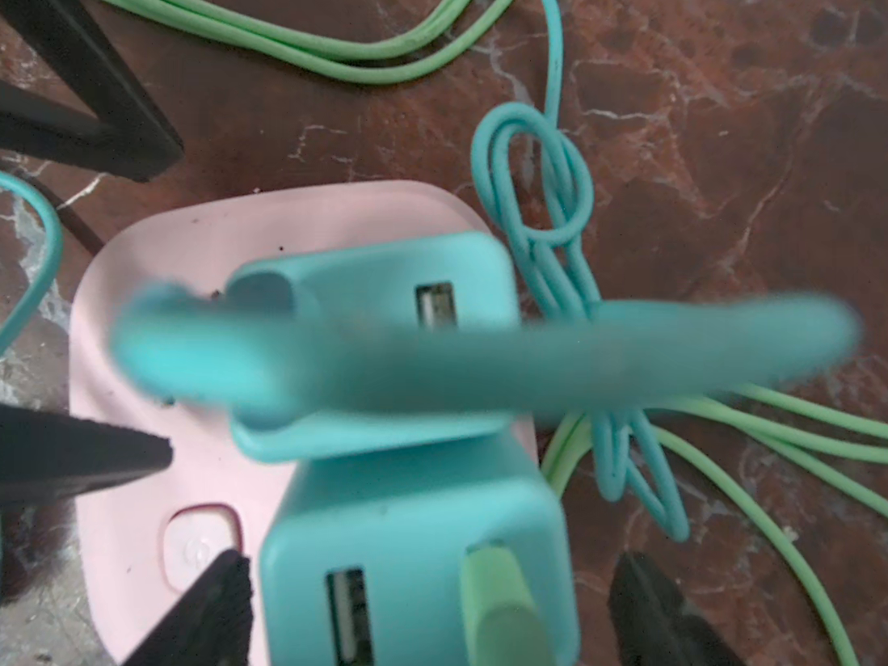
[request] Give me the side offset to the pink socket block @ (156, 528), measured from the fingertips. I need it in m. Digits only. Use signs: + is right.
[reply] -0.055
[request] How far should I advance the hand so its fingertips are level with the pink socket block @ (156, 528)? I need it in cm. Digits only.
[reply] 1.8
